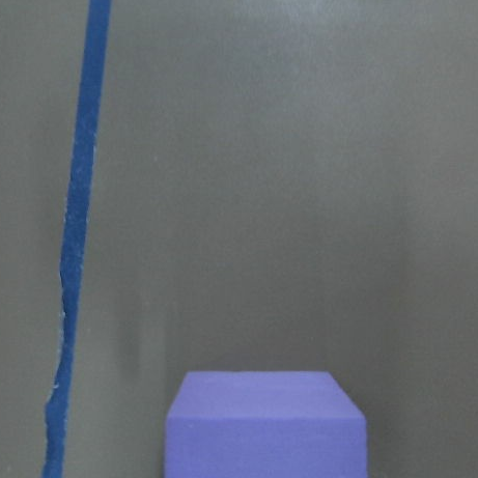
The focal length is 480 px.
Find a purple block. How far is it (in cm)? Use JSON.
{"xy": [264, 425], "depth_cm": 13.6}
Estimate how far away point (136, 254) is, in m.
0.209
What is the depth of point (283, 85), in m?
0.215
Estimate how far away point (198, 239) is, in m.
0.210
